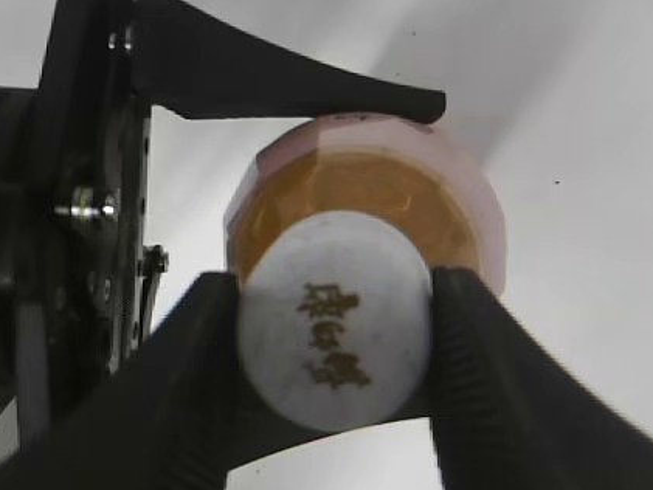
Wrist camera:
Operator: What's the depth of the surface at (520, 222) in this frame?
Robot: 0.325 meters
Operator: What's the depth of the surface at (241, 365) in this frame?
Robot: 0.115 meters
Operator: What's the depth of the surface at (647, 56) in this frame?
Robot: 0.304 meters
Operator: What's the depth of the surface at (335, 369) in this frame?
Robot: 0.112 meters
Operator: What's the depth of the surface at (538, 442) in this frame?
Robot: 0.076 meters
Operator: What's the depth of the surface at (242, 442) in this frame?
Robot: 0.169 meters
